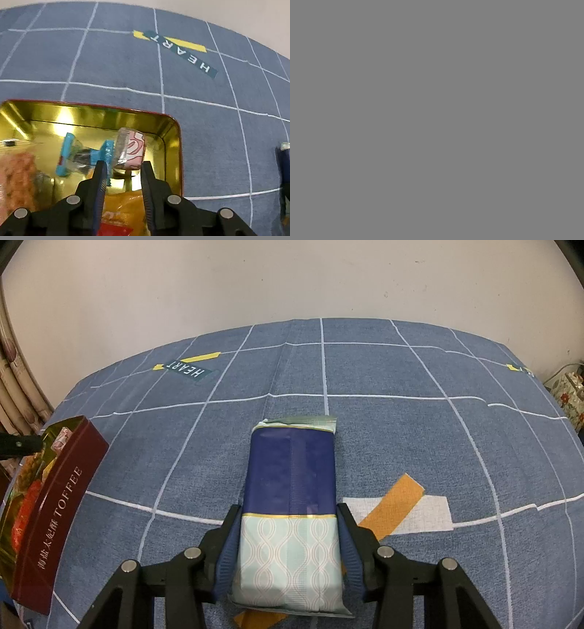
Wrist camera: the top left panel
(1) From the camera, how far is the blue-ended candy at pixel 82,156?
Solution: 14.6 cm or so.
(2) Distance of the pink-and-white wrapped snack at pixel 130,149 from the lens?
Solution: It's roughly 13.2 cm from the lens.
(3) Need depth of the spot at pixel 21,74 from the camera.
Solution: 20.2 cm or so.
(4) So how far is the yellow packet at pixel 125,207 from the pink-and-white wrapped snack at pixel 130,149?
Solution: The distance is about 4.8 cm.
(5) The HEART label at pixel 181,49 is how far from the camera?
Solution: The HEART label at pixel 181,49 sits about 28.2 cm away.
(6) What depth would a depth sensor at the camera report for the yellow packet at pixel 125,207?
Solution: I'd say 12.7 cm.
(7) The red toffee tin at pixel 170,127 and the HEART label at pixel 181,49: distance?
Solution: It comes to 17.8 cm.
